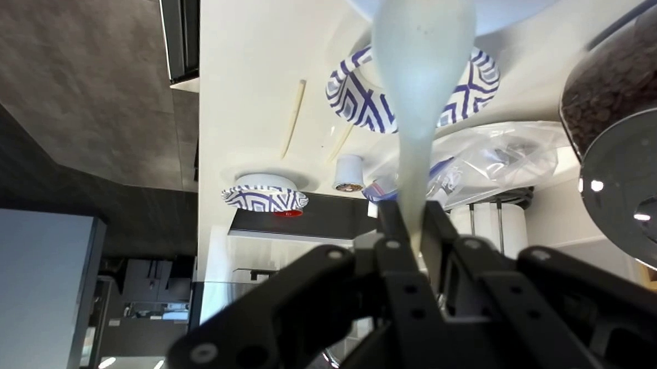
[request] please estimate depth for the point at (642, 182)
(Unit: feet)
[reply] 0.8 feet
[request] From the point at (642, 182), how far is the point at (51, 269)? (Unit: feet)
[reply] 17.5 feet
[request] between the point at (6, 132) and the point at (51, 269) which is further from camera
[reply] The point at (51, 269)
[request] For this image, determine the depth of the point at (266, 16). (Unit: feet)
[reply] 1.1 feet
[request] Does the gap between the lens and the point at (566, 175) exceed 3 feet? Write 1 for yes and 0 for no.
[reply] 0
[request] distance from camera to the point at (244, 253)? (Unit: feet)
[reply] 7.3 feet
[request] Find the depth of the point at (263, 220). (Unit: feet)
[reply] 4.3 feet
